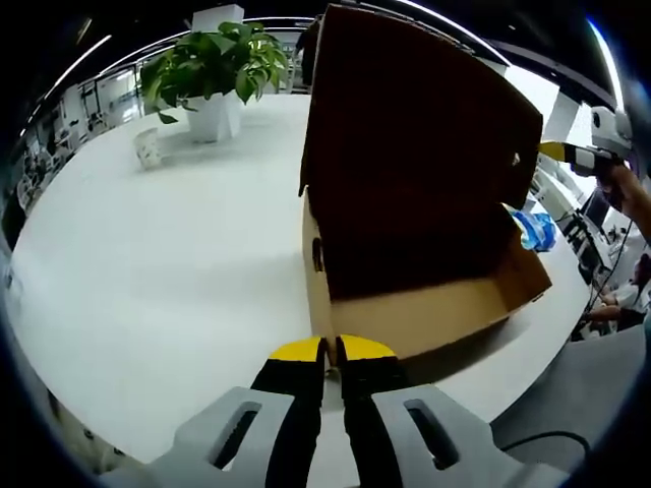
how far away is the point at 171,165 from the camera in this shot
(in millimetres) A rough figure will do. -> 351 mm
Is the point at 268,62 more than 800 mm from where the picture was taken? -> no
Depth to the point at 406,325, please. (in millimetres) A rough figure will do. -> 198 mm
Camera distance of the point at 289,87? (in millimetres) A rough figure will do. -> 2433 mm
what is distance of the point at 289,174 to the camera
(in millimetres) A rough figure will do. -> 363 mm
